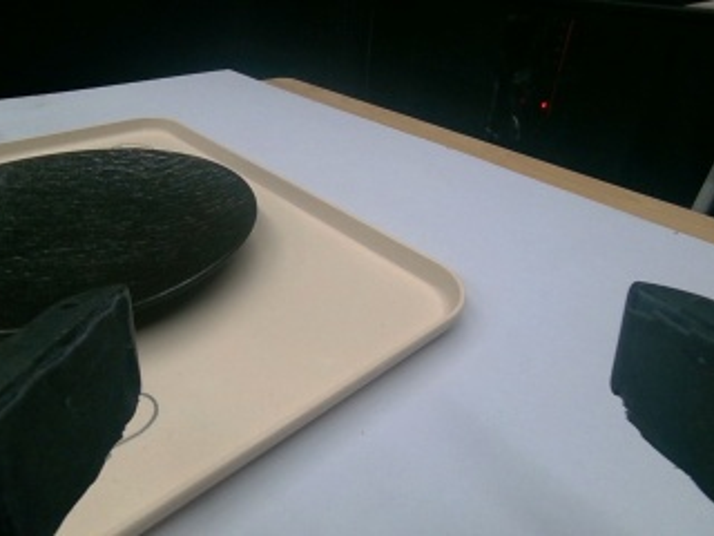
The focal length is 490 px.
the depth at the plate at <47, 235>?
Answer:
0.273 meters
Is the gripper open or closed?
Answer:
Open
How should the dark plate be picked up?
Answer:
Grip it by its rim
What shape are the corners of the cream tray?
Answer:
Rounded
